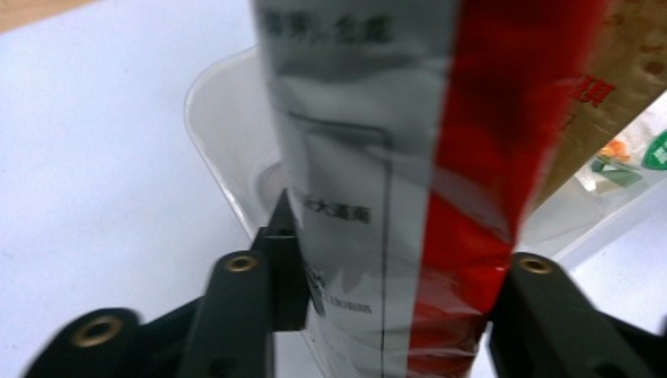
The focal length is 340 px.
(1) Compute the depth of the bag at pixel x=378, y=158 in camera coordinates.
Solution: Around 2.0 inches.
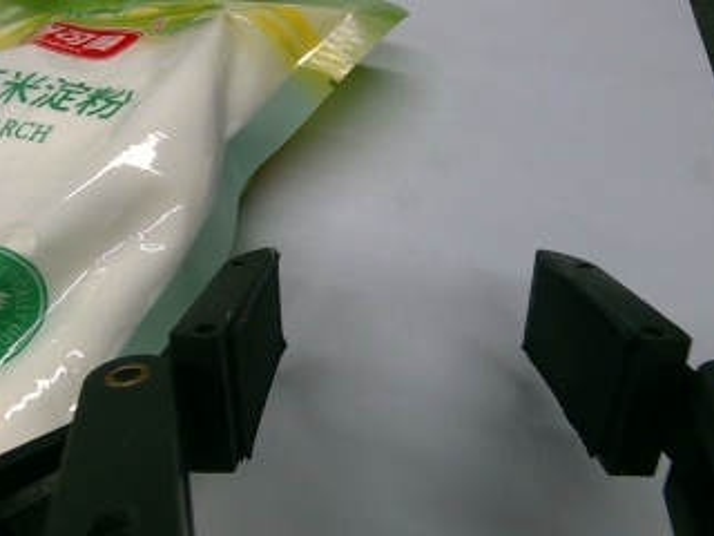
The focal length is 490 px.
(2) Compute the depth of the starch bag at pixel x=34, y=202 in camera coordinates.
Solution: Around 3.7 inches.
